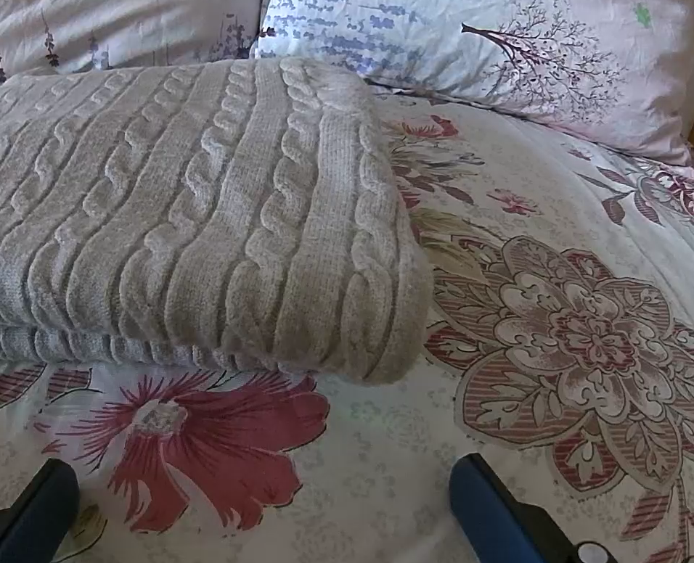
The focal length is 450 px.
[request] point 586,133 or point 23,172 nearer to camera
[reply] point 23,172
[request] For this image, determine the depth of point 235,483. I need it in cm.
[reply] around 10.2 cm
[request] Let me know the depth of point 274,467. I need it in cm.
[reply] around 10.7 cm
[request] Depth reading at point 86,154? I need it in cm.
[reply] around 13.1 cm
[request] Could you work out the distance between point 528,240 and point 235,483? I need it in cm.
[reply] around 16.8 cm
